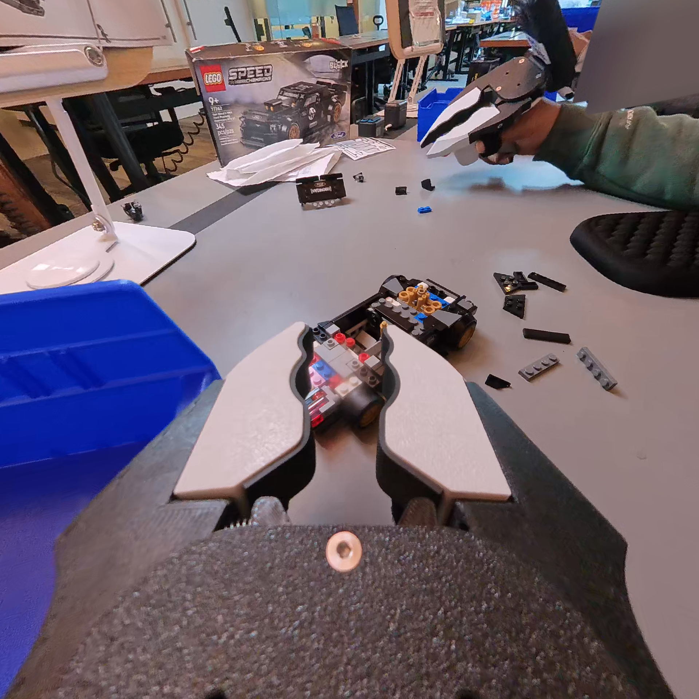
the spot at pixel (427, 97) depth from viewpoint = 26.5 in.
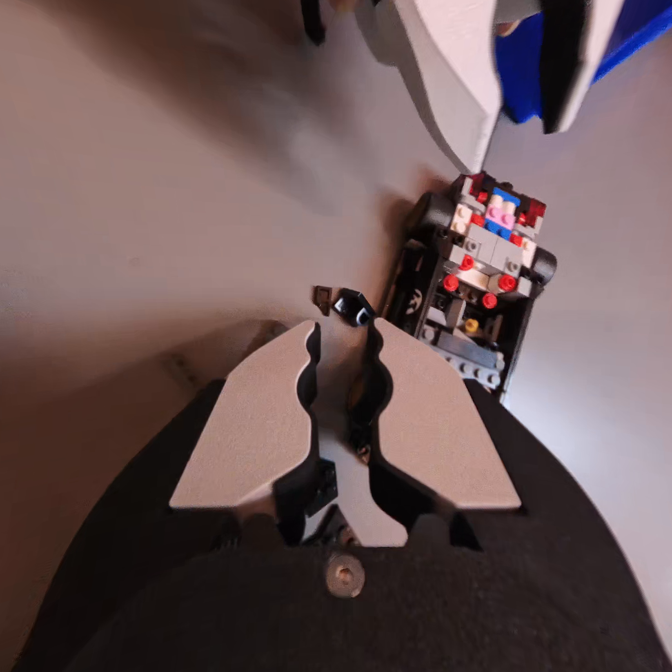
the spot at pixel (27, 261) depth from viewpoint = 5.6 in.
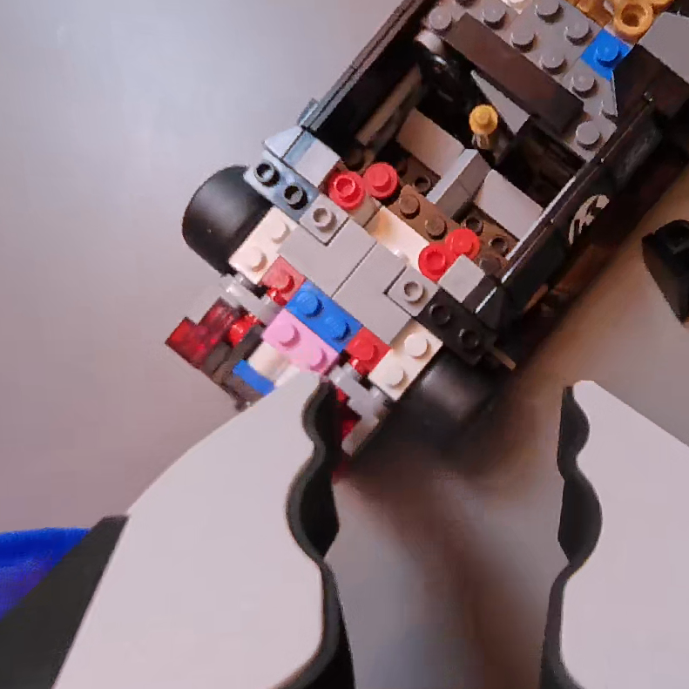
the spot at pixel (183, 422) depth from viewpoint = 7.2 in.
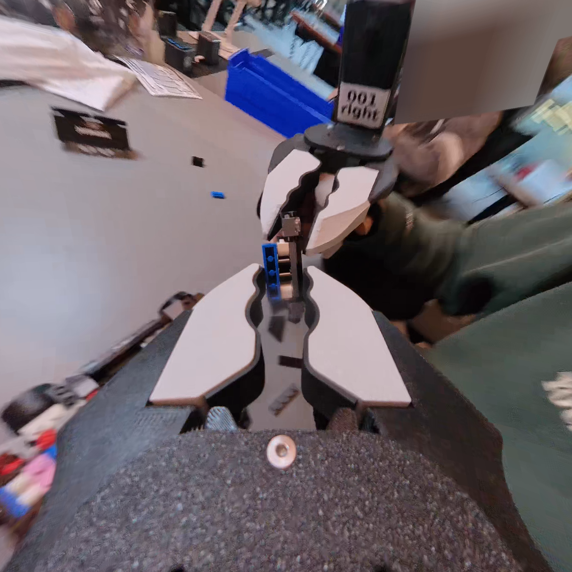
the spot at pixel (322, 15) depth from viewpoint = 102.9 in.
